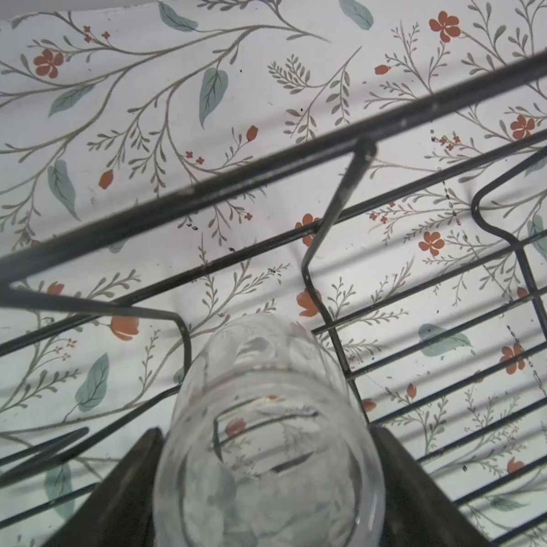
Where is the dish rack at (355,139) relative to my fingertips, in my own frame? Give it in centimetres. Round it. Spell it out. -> Right by two centimetres, up by eight centimetres, forward by one centimetre
